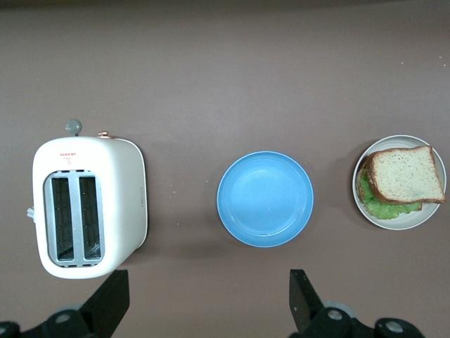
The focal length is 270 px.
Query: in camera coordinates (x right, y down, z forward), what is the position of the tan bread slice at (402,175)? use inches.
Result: [13.1, 0.3, 20.2]
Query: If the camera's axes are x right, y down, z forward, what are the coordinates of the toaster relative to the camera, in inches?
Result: [-8.8, 1.2, 17.3]
